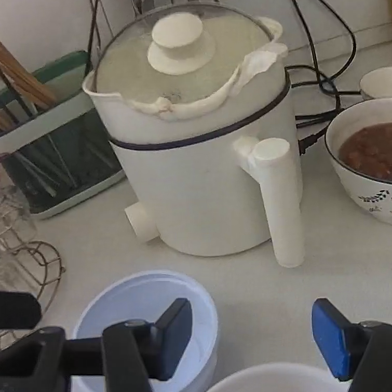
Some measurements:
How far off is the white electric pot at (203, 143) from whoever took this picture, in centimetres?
27.4 cm
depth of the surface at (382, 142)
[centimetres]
34.2 cm
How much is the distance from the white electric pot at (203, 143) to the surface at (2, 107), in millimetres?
304 mm
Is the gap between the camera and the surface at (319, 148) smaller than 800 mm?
yes
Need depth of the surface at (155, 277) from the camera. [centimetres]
30.3 cm
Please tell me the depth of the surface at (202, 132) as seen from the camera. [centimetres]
27.2 cm
